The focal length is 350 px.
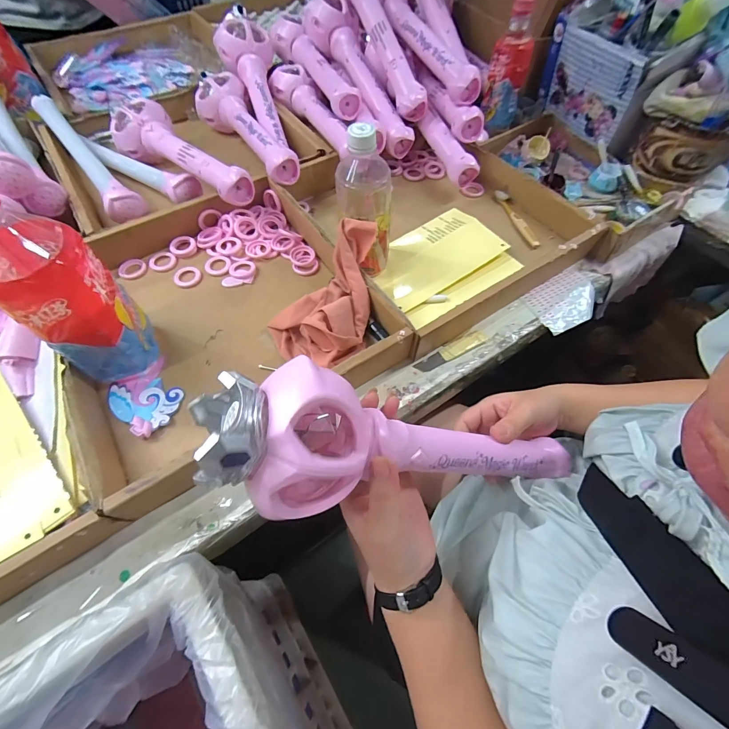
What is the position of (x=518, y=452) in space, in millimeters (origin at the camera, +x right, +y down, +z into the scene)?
(148, 85, 343)

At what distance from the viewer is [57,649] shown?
273mm

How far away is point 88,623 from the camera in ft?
0.940

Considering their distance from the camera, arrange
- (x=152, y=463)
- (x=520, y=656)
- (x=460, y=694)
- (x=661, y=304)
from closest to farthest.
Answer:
(x=520, y=656) → (x=460, y=694) → (x=152, y=463) → (x=661, y=304)

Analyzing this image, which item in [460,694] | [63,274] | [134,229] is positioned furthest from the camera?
[134,229]

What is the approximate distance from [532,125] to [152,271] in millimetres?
691

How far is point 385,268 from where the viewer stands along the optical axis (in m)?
0.513

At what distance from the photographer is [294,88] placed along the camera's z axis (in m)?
0.661

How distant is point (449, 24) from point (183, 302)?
24.75 inches

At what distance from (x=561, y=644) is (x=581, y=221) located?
53.9 centimetres

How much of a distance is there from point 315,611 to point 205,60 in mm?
1337

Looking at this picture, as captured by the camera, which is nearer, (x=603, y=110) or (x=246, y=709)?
(x=246, y=709)

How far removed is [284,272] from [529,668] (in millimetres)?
492

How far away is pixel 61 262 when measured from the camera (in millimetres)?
308

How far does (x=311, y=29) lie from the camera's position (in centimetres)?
63.6

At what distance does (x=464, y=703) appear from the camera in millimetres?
257

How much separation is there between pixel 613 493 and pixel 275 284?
447 millimetres

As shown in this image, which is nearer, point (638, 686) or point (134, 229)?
point (638, 686)

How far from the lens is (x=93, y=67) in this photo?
0.771 meters

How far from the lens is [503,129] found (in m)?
0.648

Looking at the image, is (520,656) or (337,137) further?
(337,137)

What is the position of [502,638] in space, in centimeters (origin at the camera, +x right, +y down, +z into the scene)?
(8.8, 17.5, 22.7)

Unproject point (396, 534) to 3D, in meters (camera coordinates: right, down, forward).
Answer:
(0.022, 0.115, 0.240)
